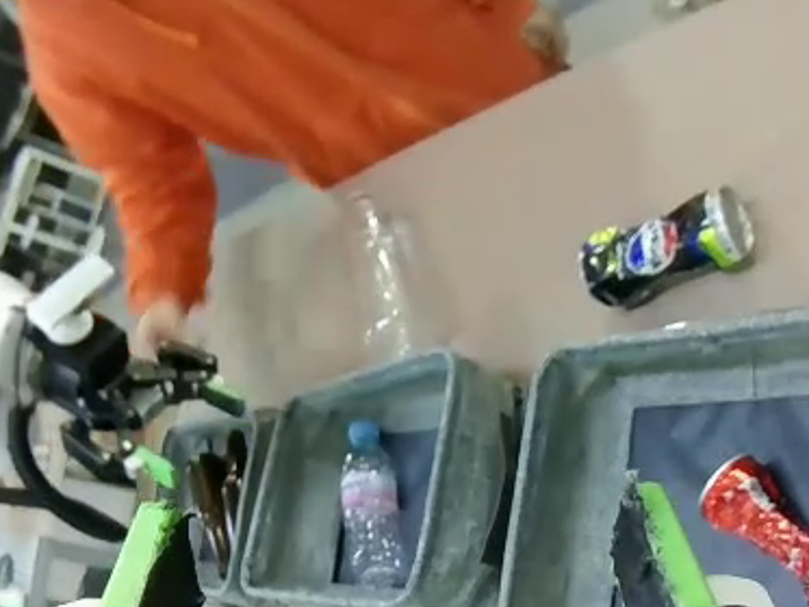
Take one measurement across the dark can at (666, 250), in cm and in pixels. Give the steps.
Physical size ≈ 4.9 cm
Opposite edges: (655, 219), (678, 280)
Apparent size = √((678 - 655)² + (280 - 219)²) = 65 px
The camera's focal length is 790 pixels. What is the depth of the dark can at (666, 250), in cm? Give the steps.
Distance from the camera = focal length × physical size / apparent size = 790 × 4.9 / 65 = 59.6 cm
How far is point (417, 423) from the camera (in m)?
0.777
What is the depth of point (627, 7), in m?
1.920
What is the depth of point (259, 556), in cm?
79.1
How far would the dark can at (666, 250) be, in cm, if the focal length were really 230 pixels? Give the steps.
Distance from the camera = focal length × physical size / apparent size = 230 × 4.9 / 65 = 17.3 cm
